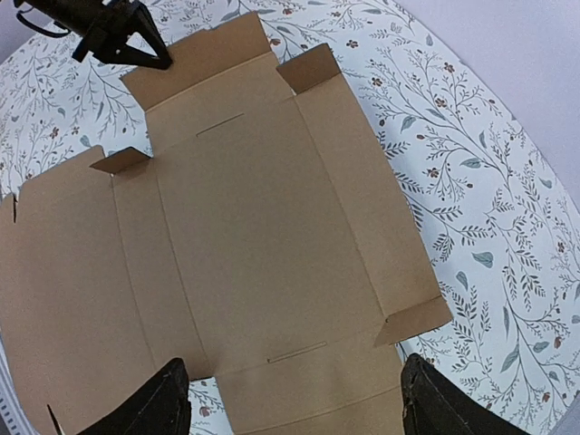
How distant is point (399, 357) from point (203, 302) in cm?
20.0

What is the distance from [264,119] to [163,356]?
0.906 ft

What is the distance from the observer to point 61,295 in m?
0.292

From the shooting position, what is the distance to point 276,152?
319mm

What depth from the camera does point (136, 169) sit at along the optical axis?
32.8 cm

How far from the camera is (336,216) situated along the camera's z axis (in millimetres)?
298

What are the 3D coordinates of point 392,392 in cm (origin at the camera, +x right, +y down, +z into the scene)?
(9.9, 17.3, 25.8)

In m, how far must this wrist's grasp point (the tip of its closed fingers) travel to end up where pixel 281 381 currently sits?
0.209

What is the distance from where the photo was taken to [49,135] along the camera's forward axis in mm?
355

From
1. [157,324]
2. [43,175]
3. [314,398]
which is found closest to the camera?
[314,398]

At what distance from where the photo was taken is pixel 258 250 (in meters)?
0.300

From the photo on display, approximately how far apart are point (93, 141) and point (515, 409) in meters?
0.641

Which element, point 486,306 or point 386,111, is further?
point 386,111

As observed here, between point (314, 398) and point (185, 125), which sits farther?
point (185, 125)

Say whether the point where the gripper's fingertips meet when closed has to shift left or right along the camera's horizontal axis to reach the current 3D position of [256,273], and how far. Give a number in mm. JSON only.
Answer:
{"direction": "left", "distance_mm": 35}

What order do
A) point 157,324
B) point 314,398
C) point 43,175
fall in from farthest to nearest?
point 43,175 > point 157,324 > point 314,398

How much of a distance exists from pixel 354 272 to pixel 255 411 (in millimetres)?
173

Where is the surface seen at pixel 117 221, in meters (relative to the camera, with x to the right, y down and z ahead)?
(-0.198, 0.007, 0.315)

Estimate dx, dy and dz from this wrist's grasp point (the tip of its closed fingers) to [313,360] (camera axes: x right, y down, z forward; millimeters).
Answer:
(19, 85, 180)

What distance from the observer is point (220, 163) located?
1.061ft

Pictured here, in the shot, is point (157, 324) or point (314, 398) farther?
point (157, 324)

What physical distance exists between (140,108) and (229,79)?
12.7 centimetres

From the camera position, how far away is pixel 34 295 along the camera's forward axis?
29.1 centimetres

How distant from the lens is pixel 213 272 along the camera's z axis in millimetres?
299

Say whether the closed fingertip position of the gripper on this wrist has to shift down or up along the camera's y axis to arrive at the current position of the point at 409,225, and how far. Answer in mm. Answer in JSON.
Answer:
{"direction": "up", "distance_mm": 44}

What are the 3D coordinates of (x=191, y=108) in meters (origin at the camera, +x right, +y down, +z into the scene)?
(-0.119, -0.129, 0.342)

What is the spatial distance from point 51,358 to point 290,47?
1.678 feet
